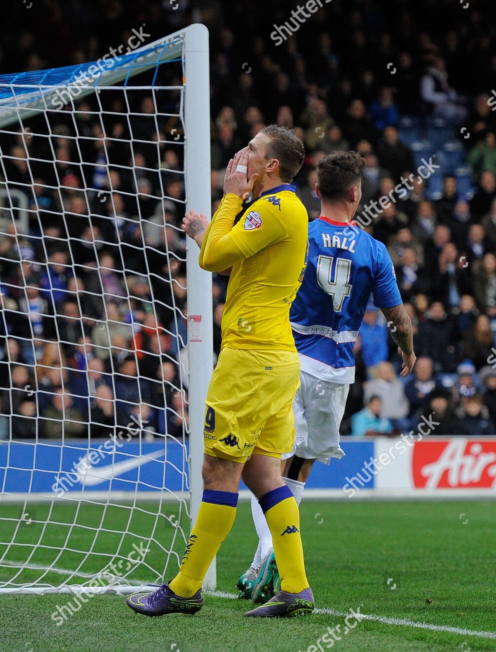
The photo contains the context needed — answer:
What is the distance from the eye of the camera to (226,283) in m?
12.7

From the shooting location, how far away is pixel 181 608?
3.77 meters

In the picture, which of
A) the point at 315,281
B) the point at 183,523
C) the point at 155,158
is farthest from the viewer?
the point at 155,158

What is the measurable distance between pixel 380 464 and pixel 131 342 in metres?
3.46

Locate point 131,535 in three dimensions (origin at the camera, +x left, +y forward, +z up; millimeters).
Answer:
(936, 7316, -1692)

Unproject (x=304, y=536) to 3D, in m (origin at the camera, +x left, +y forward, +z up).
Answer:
(-0.48, 7.68, -1.78)

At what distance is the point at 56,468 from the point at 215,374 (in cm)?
648

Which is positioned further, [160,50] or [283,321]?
[160,50]

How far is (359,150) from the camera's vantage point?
13.6 m

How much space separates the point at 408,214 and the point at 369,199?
951 millimetres

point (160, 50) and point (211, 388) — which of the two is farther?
point (160, 50)

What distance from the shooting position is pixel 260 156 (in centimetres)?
396

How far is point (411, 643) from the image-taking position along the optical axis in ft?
11.2

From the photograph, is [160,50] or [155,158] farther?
[155,158]

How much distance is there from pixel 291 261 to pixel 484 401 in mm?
9333

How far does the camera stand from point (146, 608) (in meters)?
3.75

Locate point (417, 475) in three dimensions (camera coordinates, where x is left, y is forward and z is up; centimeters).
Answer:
(-215, 1149, -189)

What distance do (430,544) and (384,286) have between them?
327 cm

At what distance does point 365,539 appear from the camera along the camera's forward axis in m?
7.57

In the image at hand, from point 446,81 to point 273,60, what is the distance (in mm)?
3321

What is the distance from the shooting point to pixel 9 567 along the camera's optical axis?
577cm

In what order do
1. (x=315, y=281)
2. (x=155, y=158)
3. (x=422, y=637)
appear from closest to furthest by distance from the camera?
(x=422, y=637)
(x=315, y=281)
(x=155, y=158)

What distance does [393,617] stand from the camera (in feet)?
13.3
